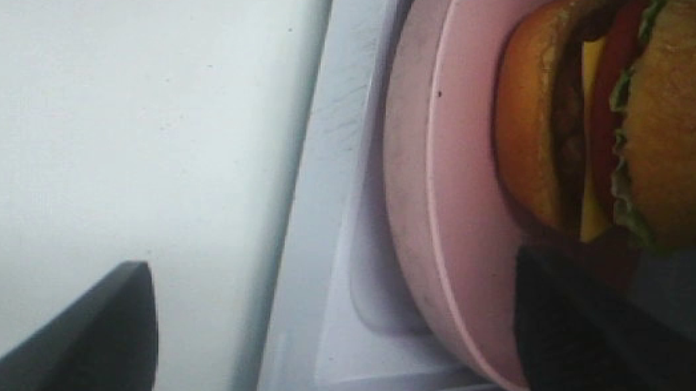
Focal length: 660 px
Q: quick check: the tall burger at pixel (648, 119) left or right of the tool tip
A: Right
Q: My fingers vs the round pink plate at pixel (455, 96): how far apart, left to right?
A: Right 5.4 cm
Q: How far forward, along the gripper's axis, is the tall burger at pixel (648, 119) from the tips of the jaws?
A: 10.8 cm
